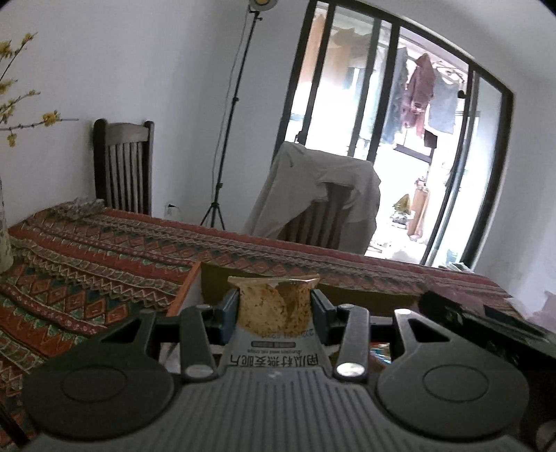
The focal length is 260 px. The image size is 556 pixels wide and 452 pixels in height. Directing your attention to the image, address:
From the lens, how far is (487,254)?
2.119 meters

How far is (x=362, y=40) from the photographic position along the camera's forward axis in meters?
1.674

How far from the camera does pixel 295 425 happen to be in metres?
0.041

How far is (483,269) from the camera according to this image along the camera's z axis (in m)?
2.152

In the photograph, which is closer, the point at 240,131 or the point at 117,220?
the point at 117,220

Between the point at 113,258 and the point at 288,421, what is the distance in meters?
0.448

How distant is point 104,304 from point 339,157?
3.519ft

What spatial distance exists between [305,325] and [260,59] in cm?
190.2

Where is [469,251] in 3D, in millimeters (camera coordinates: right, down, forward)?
(2113, 214, 2271)

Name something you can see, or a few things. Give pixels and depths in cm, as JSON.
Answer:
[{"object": "cardboard box", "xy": [215, 282], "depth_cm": 33.1}, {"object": "patterned tablecloth", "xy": [87, 264], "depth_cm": 34.6}, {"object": "snack packet", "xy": [274, 309], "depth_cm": 12.4}, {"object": "bare chair", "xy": [123, 163], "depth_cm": 79.0}]

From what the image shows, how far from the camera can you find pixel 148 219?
1.878 ft

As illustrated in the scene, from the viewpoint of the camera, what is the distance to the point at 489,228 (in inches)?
81.77

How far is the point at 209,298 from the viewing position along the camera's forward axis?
1.116ft

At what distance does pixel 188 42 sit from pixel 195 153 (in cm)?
81.9

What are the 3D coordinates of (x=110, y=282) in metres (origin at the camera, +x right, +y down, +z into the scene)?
(-0.248, 0.076, 0.327)

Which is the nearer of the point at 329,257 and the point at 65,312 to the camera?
the point at 65,312

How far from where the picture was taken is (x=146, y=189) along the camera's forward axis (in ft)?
3.290

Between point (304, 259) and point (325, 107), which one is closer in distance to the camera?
point (304, 259)
